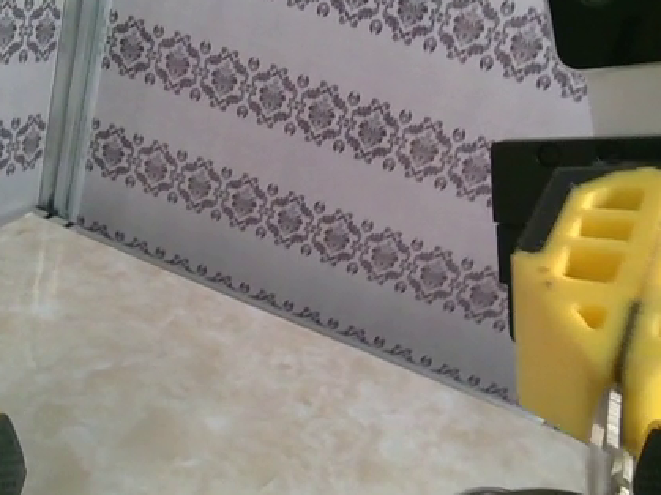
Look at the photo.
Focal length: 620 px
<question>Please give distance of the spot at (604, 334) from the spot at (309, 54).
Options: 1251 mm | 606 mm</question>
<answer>606 mm</answer>
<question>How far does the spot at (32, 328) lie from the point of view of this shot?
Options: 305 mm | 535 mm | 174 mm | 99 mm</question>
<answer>535 mm</answer>
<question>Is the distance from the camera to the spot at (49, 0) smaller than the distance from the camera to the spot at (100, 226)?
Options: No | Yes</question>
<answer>Yes</answer>
